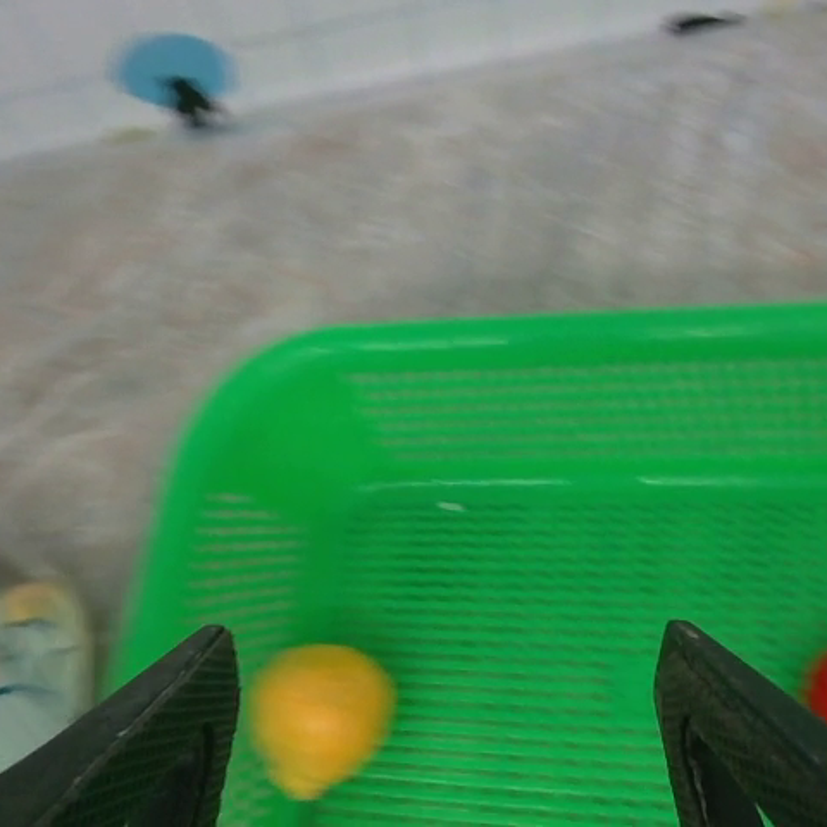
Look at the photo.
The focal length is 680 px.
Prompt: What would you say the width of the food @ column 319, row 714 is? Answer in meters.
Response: 0.059 m

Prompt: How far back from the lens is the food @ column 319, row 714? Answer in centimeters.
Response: 26.0 cm

